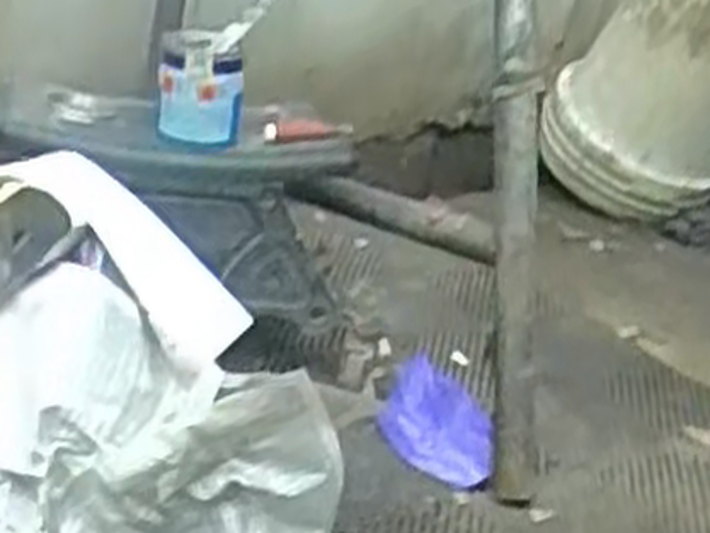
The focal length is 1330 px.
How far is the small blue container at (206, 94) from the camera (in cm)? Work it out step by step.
Edges: (200, 29), (200, 145)
True size ≈ 13.8 cm
Apparent size = 145 - 29 = 116 px
Distance = focal length × true size / apparent size = 1330 × 13.8 / 116 = 158.2 cm
